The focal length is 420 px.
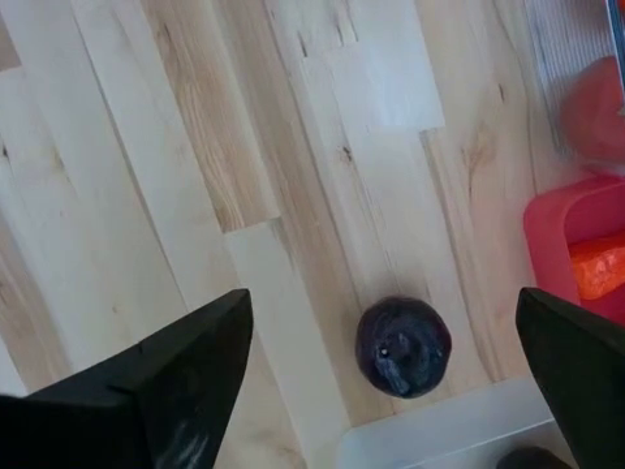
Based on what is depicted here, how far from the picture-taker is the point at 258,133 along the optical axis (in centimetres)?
29.7

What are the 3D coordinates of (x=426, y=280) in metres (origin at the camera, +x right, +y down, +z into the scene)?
(0.086, 0.035, 0.311)

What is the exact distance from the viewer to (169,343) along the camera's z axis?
7.6 centimetres

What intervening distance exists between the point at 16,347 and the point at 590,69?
0.441 meters

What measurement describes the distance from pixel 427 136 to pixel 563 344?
0.234 meters

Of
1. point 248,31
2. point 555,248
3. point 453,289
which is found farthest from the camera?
point 453,289

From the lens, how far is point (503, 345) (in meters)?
0.318

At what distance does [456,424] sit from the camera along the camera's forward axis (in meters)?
0.328

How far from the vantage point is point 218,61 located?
0.290m

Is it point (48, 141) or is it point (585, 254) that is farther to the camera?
point (48, 141)

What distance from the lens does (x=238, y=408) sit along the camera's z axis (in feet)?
1.076

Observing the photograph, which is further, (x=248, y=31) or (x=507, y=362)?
(x=507, y=362)

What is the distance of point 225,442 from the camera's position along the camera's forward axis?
33.2 centimetres

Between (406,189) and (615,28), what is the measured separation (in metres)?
0.150

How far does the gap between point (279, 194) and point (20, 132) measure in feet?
0.585

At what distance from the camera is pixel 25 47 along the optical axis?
0.291m

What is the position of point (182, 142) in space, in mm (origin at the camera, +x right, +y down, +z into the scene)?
(-88, -63, 298)

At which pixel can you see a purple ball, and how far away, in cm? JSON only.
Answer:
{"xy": [402, 345], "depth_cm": 26.5}
